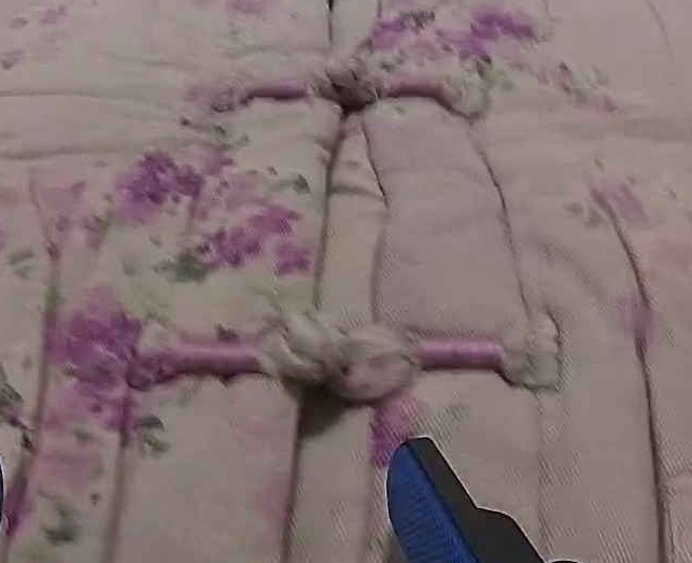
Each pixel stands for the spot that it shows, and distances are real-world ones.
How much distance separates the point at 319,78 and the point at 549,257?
105 millimetres

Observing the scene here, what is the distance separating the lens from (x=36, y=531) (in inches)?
5.48

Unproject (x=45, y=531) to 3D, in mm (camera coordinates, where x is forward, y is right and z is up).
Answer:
(139, -69, -61)

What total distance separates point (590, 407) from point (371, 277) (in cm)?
6.6

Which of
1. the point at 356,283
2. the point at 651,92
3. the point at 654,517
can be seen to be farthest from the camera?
the point at 651,92

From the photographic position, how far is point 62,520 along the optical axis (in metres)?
0.141

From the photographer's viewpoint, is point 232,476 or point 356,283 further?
point 356,283

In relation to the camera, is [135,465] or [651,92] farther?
[651,92]

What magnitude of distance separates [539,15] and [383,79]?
0.274 ft

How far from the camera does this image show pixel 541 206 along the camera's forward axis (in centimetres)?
18.6

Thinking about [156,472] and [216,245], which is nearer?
[156,472]

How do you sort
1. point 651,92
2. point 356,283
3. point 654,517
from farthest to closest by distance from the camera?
point 651,92, point 356,283, point 654,517

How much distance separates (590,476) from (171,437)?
0.099 meters

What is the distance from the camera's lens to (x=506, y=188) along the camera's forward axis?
0.192 metres

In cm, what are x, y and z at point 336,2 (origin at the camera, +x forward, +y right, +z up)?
(27.0, 0.0, 11.9)

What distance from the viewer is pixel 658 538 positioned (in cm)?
13.0

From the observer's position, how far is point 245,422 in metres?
0.153

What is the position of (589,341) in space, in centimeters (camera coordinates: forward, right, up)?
(15.8, 6.1, -1.5)

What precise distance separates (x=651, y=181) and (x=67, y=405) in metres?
0.180

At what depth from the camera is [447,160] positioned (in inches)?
7.95

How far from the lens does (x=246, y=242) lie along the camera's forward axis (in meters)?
0.180

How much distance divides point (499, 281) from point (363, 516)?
6.9 cm

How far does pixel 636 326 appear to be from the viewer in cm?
15.9
